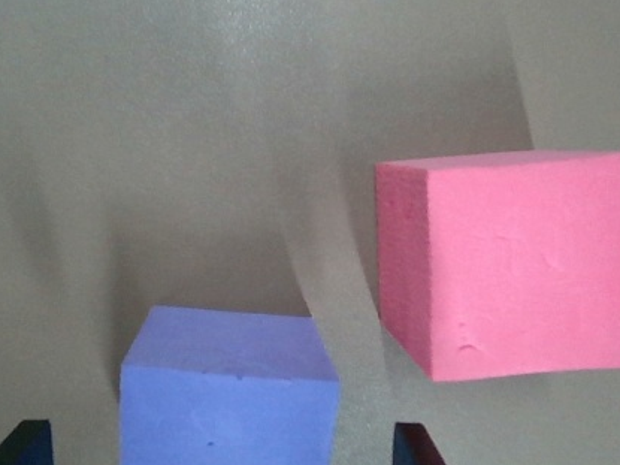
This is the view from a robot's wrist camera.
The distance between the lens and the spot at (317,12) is 203 millimeters.
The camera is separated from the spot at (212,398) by 155 millimeters.
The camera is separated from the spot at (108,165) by 202 millimeters.
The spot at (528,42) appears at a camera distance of 213 millimeters.
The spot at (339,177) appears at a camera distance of 212 millimeters.
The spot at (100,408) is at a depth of 214 millimeters.
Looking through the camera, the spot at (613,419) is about 238 millimeters away.
